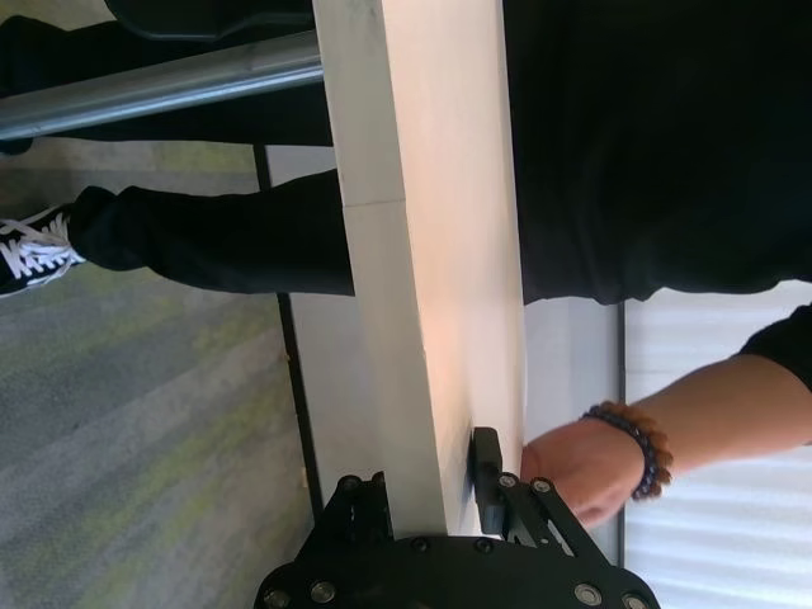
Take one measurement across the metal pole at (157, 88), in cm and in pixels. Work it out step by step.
Physical span ≈ 2.7 cm
Edge pixels: (153, 66), (162, 110)
Apparent span = √((162 − 153)² + (110 − 66)²) = 45 px
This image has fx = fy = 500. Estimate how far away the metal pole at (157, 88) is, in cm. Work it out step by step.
Distance from the camera = focal length × physical span ÷ apparent span = 500 × 2.7 ÷ 45 = 30.0 cm
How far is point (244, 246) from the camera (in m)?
0.678
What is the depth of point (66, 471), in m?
0.870
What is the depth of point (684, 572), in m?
1.447
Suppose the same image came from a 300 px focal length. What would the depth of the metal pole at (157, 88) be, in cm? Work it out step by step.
Distance from the camera = focal length × physical span ÷ apparent span = 300 × 2.7 ÷ 45 = 18.0 cm
